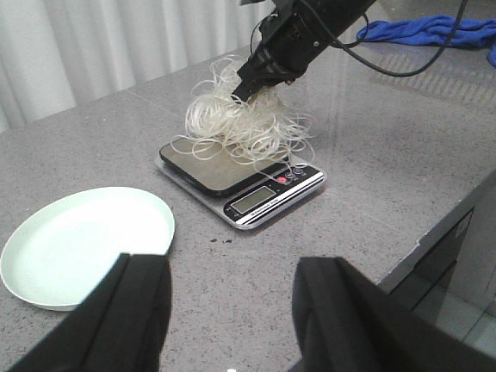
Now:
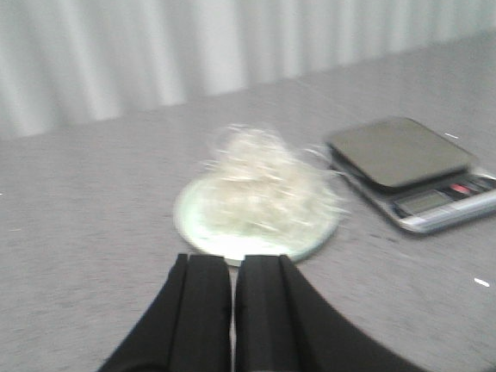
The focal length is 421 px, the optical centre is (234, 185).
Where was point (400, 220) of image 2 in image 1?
[233, 221]
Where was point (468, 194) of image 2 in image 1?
[289, 184]
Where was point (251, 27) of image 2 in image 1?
[68, 43]
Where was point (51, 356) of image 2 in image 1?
out of view
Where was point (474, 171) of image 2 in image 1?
[293, 162]
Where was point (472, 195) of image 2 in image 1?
[293, 184]
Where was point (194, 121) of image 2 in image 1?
[20, 152]
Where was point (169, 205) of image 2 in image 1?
out of view
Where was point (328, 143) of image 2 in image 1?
[161, 155]
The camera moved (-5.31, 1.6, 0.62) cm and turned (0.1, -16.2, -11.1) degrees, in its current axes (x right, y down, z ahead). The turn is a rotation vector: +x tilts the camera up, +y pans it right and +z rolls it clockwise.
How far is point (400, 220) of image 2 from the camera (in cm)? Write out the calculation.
Same point in image 1: (233, 221)
Lens distortion: small
With the camera's turn undone = (233, 221) rotated by (-0.1, 16.2, 11.1) degrees = (347, 234)
Disparity in x = 347 - 400 = -53 px
Pixels from centre = 347 - 234 = 113 px
Depth = (focal length * move right - pixels from centre * move ahead) / disparity = (421 * (-5.31) - 113 * 0.62) / (-53) = (-2235.51 - 70.06) / (-53) = -2305.57 / (-53) = 43.5 cm
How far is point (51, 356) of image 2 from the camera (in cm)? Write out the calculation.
Same point in image 1: out of view, so can't triangulate
Depth ≈ 37.0 cm
